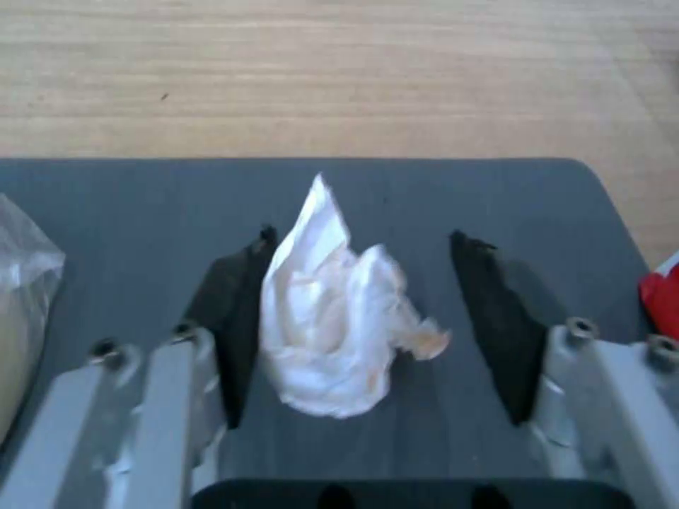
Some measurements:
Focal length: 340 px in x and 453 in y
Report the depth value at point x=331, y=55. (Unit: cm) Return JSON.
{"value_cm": 21.4}

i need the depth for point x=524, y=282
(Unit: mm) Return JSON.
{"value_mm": 95}

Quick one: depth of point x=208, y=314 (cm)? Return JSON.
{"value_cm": 8.5}

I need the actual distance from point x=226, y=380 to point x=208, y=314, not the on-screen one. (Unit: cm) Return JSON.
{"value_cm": 1.3}

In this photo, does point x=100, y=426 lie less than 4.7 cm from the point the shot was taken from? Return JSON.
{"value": false}

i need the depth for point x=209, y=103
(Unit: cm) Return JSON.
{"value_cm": 18.1}

